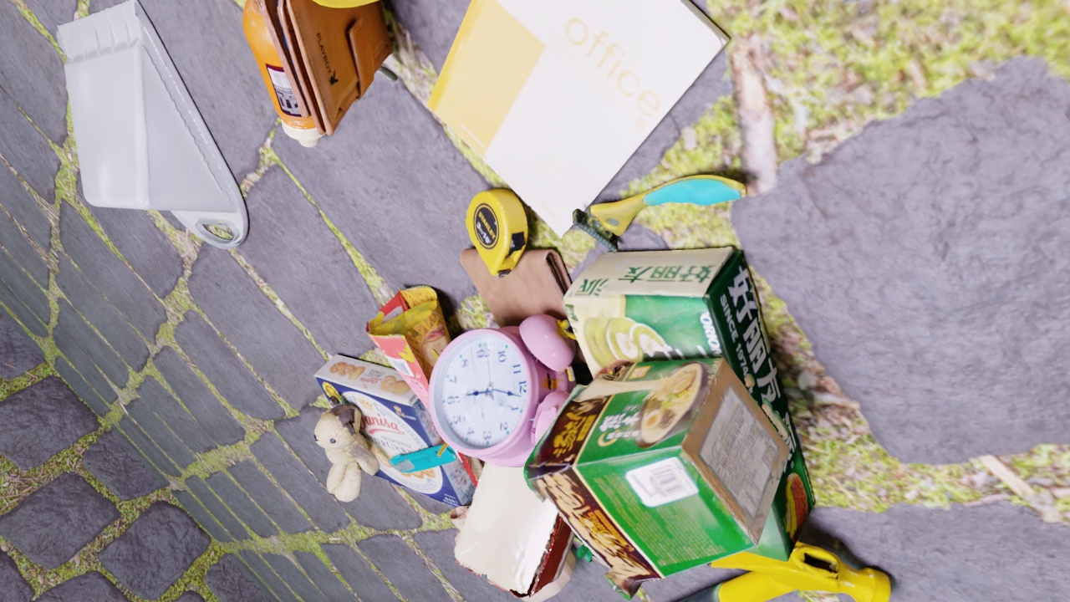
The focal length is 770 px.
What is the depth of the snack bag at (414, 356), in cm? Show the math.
Edges: (370, 319), (479, 475)
Physical span ≈ 19.0 cm
Apparent span = √((479 - 370)² + (475 - 319)²) = 190 px
Distance = focal length × physical span / apparent span = 770 × 19.0 / 190 = 77.0 cm
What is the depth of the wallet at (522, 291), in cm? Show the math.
Edges: (471, 280), (571, 280)
Physical span ≈ 8.4 cm
Apparent span = 571 - 471 = 100 px
Distance = focal length × physical span / apparent span = 770 × 8.4 / 100 = 64.7 cm
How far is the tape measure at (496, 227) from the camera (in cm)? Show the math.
Edges: (497, 188), (498, 276)
Physical span ≈ 6.8 cm
Apparent span = √((498 - 497)² + (276 - 188)²) = 88 px
Distance = focal length × physical span / apparent span = 770 × 6.8 / 88 = 59.5 cm
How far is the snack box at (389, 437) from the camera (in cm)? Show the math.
Edges: (332, 356), (454, 506)
Physical span ≈ 23.6 cm
Apparent span = √((454 - 332)² + (506 - 356)²) = 193 px
Distance = focal length × physical span / apparent span = 770 × 23.6 / 193 = 94.2 cm
